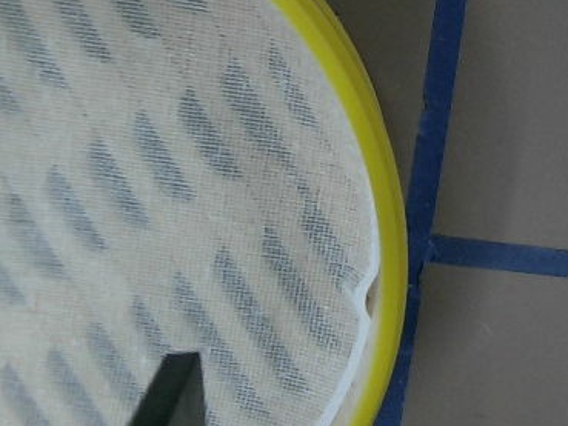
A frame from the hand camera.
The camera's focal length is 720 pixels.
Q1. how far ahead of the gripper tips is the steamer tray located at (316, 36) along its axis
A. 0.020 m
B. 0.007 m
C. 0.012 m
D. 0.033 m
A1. D

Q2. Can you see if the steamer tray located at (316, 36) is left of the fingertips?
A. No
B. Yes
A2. B

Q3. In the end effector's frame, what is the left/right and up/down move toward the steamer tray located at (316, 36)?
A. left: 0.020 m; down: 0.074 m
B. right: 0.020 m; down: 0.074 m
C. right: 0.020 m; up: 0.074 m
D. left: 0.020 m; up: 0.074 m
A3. D

